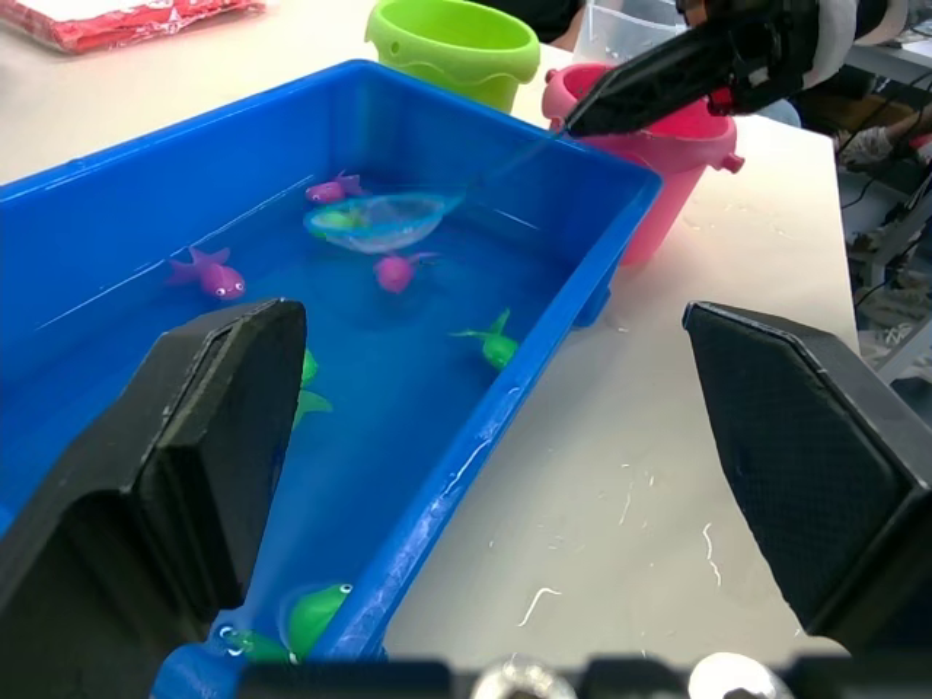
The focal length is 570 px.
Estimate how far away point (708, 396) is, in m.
0.09
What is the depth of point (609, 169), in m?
0.26
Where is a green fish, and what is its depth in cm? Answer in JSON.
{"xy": [492, 350], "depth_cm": 26.0}
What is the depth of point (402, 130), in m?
0.32
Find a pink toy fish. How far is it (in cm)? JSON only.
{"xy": [222, 283], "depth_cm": 25.9}
